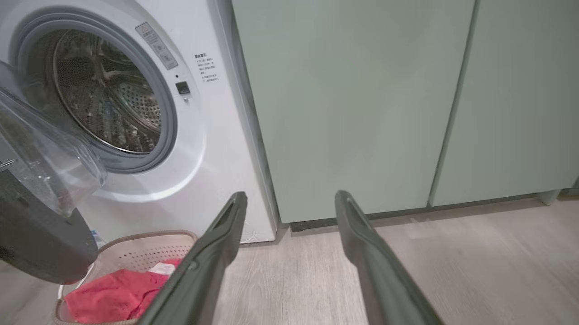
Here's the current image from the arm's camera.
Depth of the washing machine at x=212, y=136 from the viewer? 47.6 centimeters.
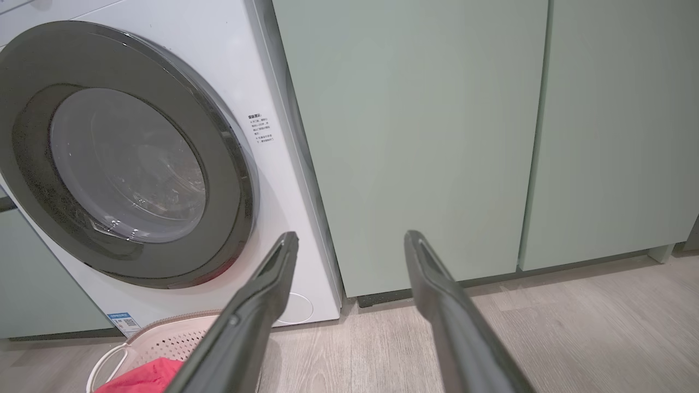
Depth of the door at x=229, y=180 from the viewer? 46.7 centimeters.
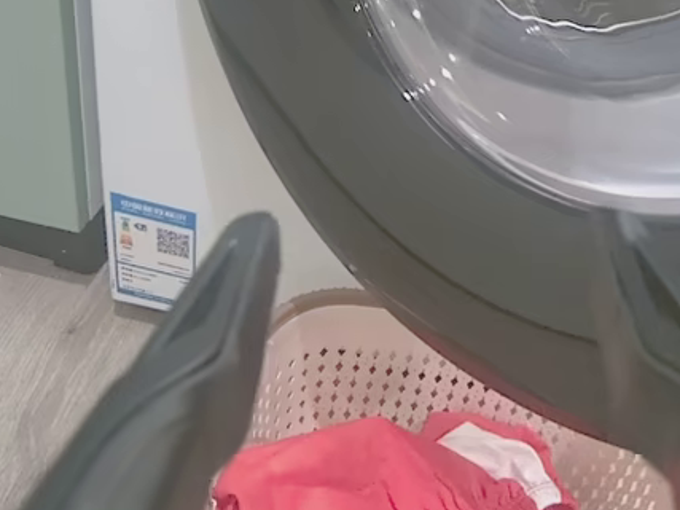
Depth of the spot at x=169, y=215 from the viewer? 63.5 centimeters.
